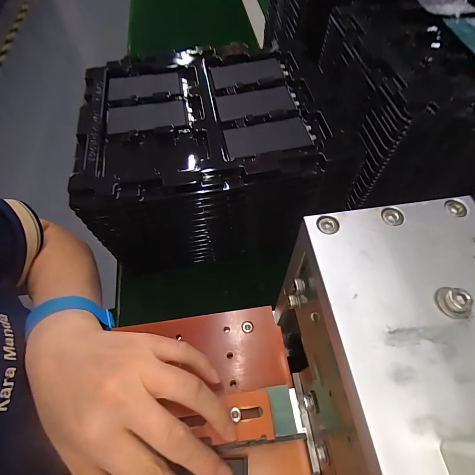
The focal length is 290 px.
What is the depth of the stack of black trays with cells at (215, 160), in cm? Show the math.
Edge pixels: (74, 154), (363, 154)
Actual span ≈ 36.4 cm
Apparent span = 363 - 74 = 289 px
Depth = focal length · actual span / apparent span = 290 · 36.4 / 289 = 36.5 cm
